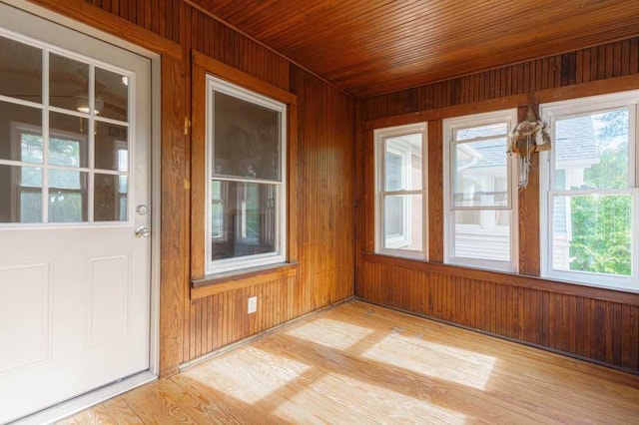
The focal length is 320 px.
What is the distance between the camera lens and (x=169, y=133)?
2.10 meters

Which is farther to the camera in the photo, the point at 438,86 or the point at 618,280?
the point at 438,86

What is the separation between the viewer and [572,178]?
2.69 metres

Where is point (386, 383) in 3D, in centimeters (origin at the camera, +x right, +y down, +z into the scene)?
(45, 115, 212)

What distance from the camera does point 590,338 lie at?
2.54 metres

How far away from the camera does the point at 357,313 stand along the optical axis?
347 cm

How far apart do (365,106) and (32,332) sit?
360cm

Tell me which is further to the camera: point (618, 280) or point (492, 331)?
point (492, 331)

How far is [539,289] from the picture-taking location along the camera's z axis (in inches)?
109

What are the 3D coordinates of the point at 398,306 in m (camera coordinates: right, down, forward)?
(0.90, 1.07, 3.61)

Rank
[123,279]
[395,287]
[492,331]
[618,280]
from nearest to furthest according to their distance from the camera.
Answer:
[123,279] → [618,280] → [492,331] → [395,287]

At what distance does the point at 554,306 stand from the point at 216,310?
281cm

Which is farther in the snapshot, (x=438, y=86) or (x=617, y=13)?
(x=438, y=86)

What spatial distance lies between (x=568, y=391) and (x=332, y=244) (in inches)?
90.6

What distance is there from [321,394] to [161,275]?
129 centimetres

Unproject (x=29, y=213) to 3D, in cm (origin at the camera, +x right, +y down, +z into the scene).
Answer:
(-151, 1, 165)

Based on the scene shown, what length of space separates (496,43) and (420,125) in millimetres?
1041

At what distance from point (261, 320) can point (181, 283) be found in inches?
35.1

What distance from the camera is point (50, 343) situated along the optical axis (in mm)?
1717

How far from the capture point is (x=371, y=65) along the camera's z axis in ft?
9.99

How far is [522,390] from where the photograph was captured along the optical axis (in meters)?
2.07

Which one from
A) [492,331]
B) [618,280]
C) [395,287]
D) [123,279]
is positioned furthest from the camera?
[395,287]

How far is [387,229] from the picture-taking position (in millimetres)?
3840
